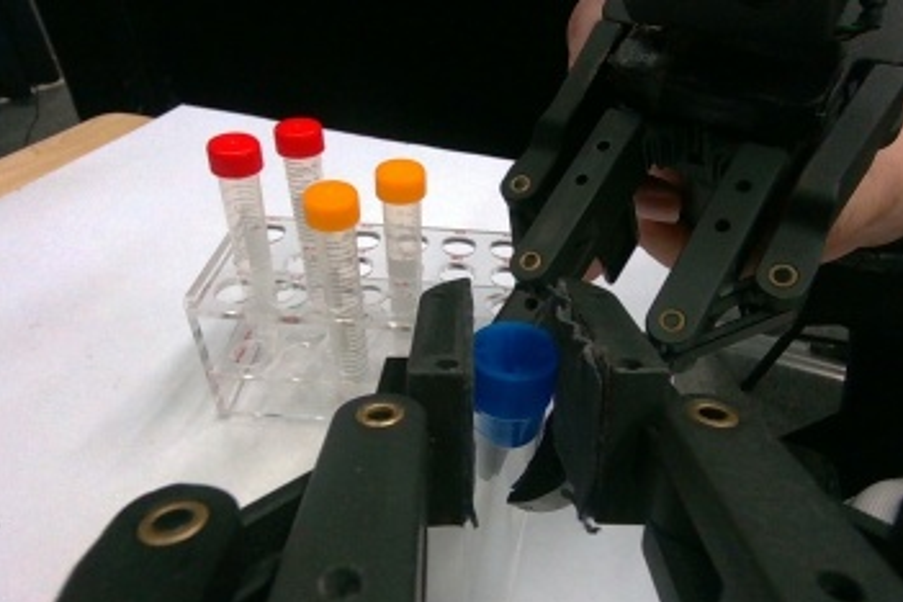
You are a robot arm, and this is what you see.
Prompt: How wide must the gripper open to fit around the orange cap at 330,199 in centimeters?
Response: 2.0

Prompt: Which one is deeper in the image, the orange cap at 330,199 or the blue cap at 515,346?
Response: orange cap

